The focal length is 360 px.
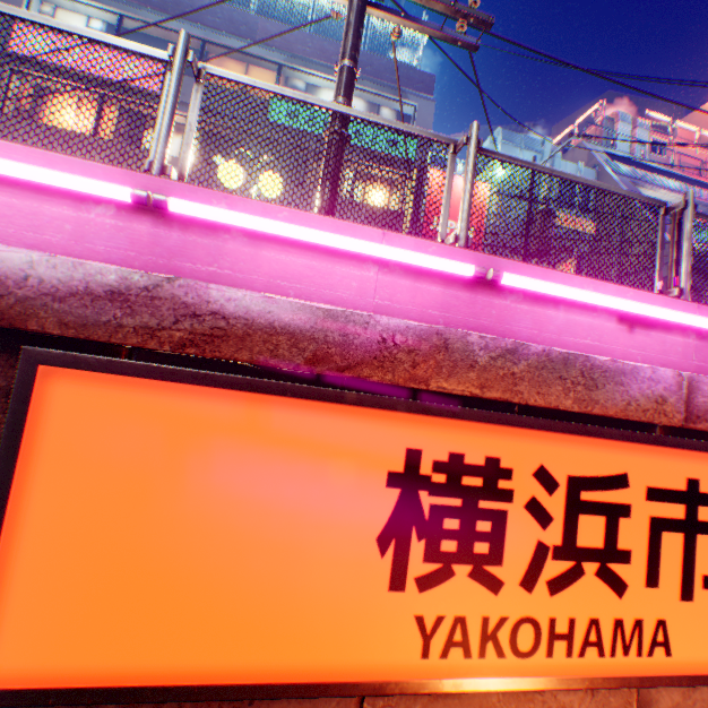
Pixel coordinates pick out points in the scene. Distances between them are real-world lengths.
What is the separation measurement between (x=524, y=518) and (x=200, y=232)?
2.83m

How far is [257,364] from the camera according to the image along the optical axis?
82.7 inches

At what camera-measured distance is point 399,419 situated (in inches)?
85.6

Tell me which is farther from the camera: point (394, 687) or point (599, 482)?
point (599, 482)

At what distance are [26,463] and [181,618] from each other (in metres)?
1.10

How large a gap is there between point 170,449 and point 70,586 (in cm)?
77

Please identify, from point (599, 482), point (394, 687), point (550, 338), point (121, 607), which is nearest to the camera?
point (121, 607)

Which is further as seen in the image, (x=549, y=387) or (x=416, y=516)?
(x=549, y=387)

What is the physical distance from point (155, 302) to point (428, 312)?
1.82m

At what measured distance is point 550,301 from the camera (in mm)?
2982

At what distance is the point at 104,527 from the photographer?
183 centimetres

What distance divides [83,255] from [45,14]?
57.7 ft

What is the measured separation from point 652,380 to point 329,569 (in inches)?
97.5

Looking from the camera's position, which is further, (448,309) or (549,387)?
(448,309)

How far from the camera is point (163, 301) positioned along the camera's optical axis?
1895 millimetres

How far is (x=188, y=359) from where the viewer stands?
2.06m

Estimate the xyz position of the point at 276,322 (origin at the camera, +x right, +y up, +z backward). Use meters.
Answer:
(-0.43, 0.17, -2.01)

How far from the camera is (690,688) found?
265 cm

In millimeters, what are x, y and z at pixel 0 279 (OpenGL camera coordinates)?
(-1703, 357, -1754)

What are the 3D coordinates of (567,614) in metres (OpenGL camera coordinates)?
(1.37, -1.68, -2.32)

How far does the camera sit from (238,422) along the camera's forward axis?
199 centimetres

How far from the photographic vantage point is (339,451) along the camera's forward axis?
209cm

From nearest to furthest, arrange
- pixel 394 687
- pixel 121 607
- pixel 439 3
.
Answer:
pixel 121 607, pixel 394 687, pixel 439 3
